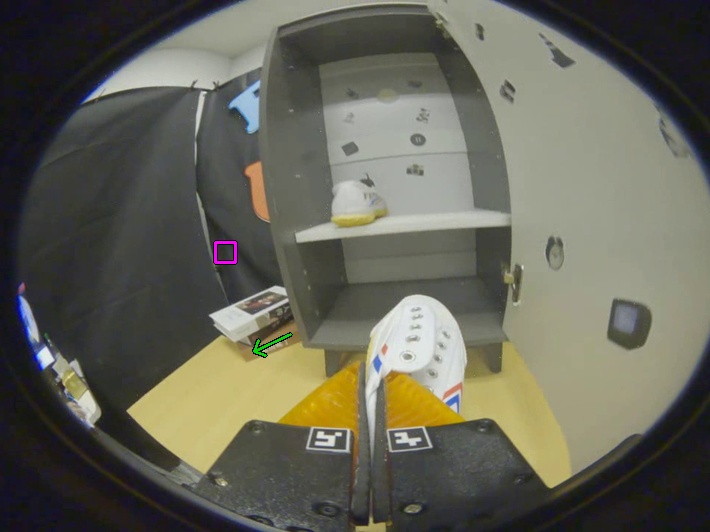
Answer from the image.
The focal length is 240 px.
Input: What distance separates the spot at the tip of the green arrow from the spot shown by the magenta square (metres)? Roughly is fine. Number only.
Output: 0.62
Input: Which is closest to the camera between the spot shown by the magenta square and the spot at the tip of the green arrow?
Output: spot at the tip of the green arrow
